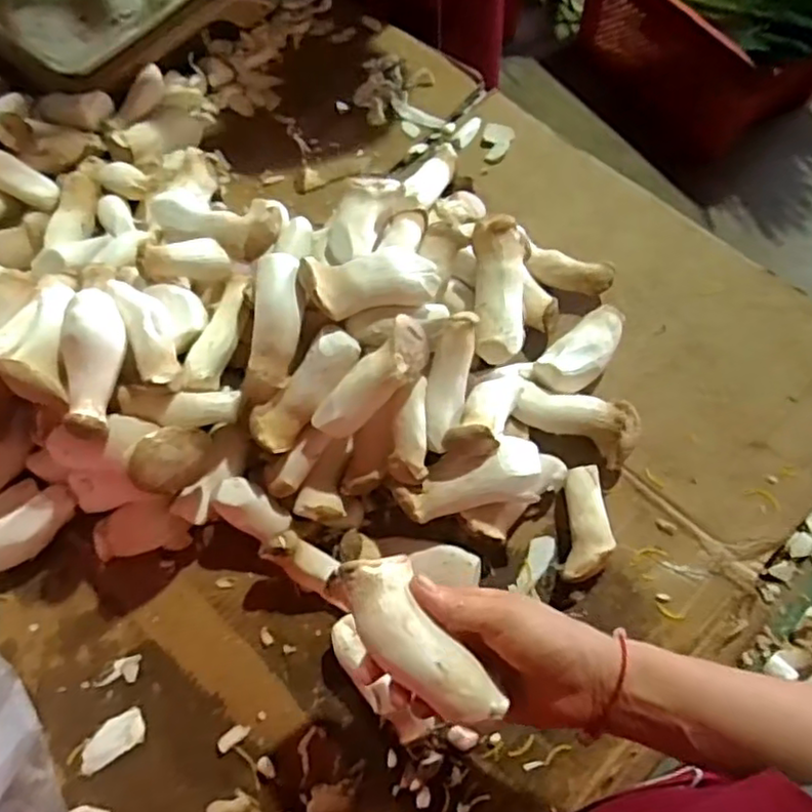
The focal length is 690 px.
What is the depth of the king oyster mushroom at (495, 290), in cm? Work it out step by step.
Opposite edges: (498, 215), (503, 365)
Actual size ≈ 12.0 cm
Size in pixels = sqrt((503 - 498)^2 + (365 - 215)^2) = 150 px
Distance = focal length * actual size / size in pixels = 690 * 12.0 / 150 = 55.2 cm
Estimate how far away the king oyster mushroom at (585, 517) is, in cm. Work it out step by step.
Opposite edges: (592, 465), (588, 579)
Actual size ≈ 9.1 cm
Size in pixels = sqrt((592 - 588)^2 + (579 - 465)^2) = 114 px
Distance = focal length * actual size / size in pixels = 690 * 9.1 / 114 = 55.1 cm
